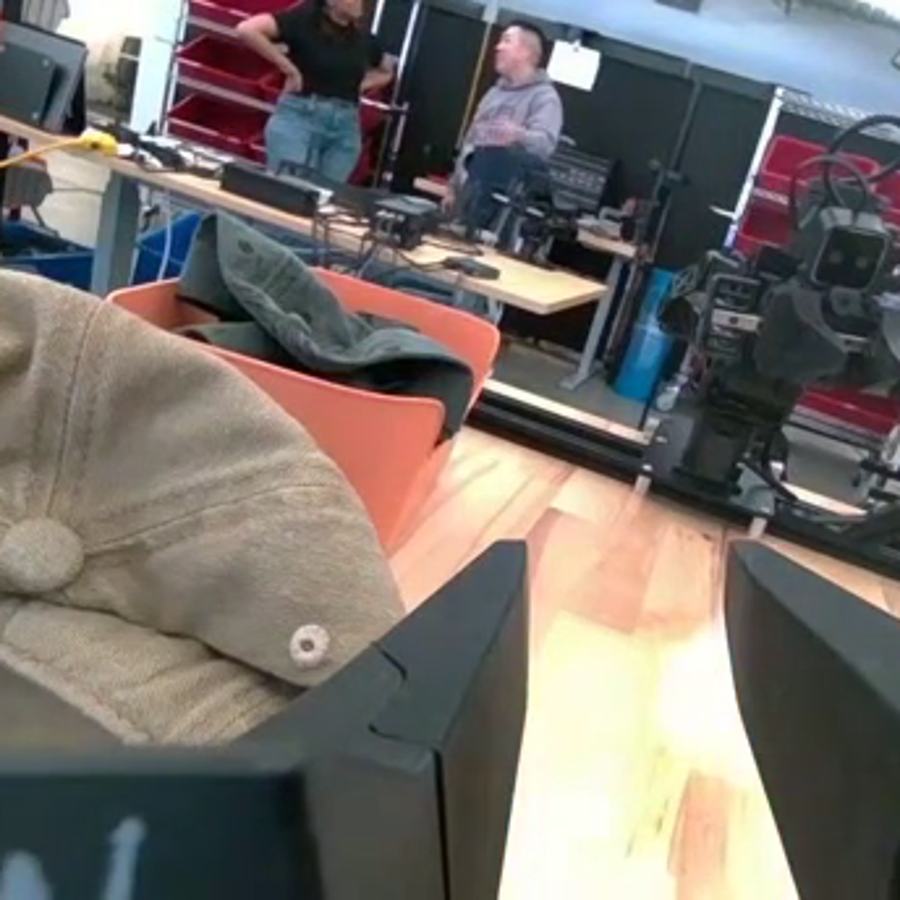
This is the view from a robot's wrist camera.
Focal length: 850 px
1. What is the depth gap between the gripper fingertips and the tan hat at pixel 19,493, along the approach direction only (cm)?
7.3
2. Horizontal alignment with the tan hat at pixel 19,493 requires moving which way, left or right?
left
